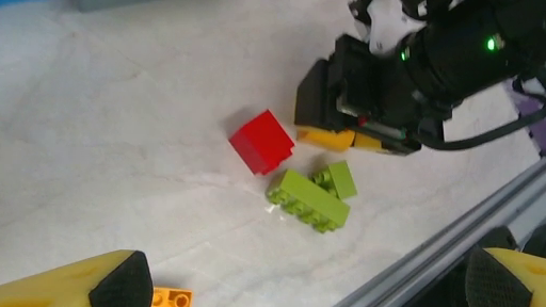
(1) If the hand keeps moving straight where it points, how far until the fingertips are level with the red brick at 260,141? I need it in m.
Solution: Around 0.222 m to go.
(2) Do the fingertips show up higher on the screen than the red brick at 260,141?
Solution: No.
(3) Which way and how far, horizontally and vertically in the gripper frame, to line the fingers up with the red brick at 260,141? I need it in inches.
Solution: Go 1.4 in left and 3.7 in down.
